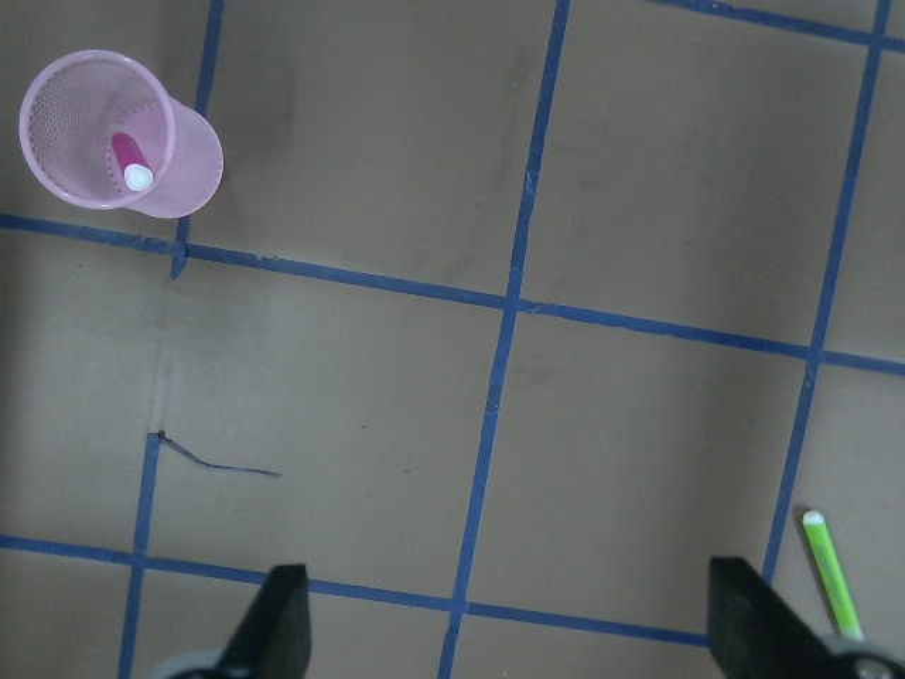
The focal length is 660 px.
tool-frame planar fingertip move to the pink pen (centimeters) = 19 left, 13 up
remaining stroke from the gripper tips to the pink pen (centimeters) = 22
